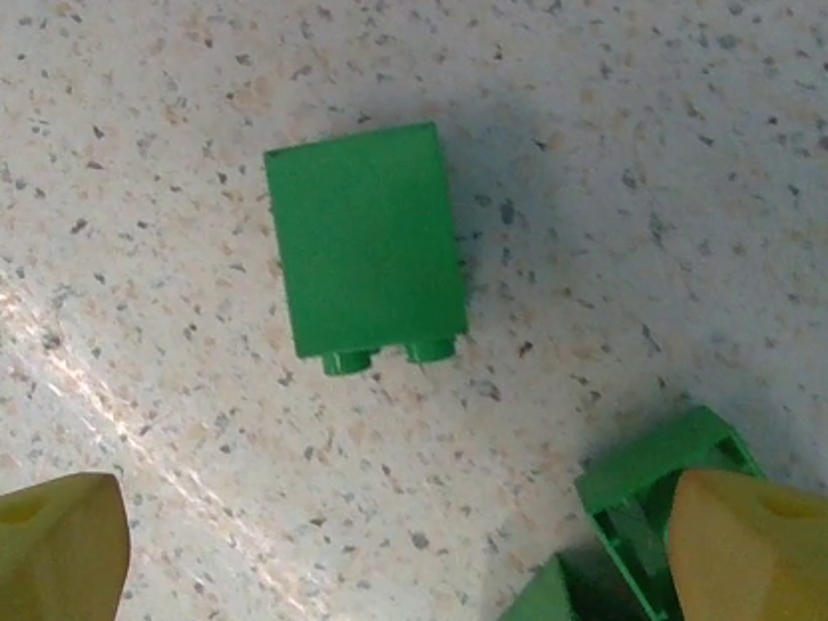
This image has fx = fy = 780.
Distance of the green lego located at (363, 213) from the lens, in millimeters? 140
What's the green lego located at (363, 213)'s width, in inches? 1.2
